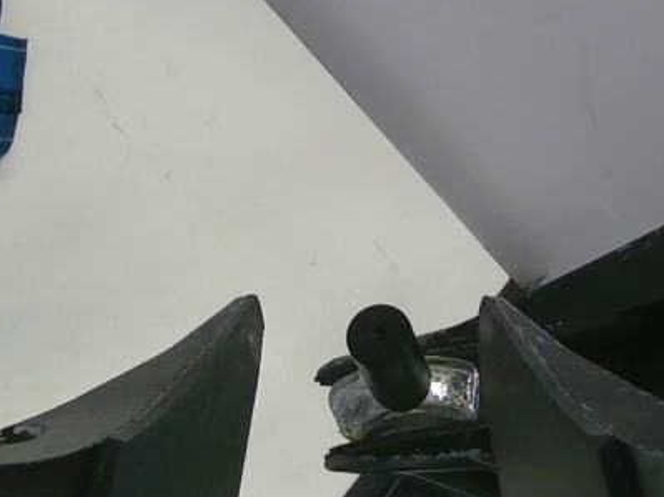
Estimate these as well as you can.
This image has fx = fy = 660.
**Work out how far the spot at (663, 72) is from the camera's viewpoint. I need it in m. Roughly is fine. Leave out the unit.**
0.64

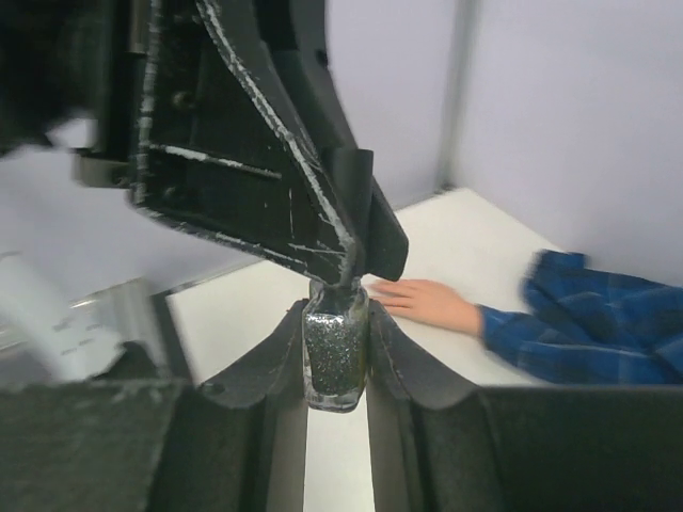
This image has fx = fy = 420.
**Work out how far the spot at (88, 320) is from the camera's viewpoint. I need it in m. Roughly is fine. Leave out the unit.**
0.46

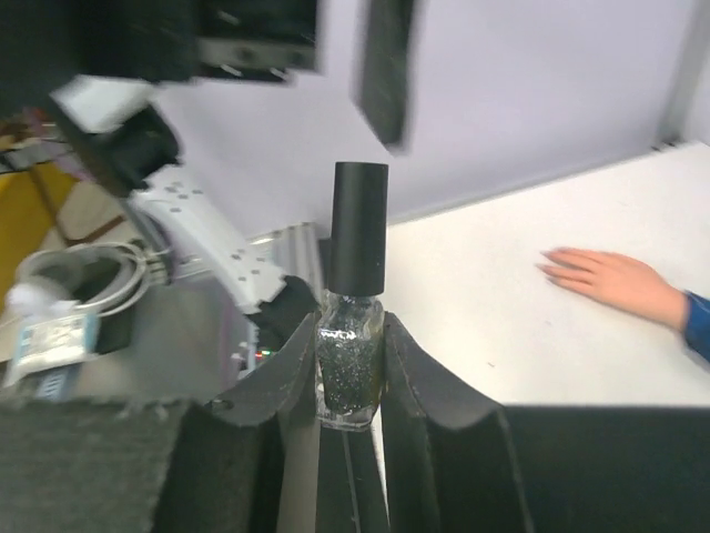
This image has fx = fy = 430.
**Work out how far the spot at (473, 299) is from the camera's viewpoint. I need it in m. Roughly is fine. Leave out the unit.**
0.66

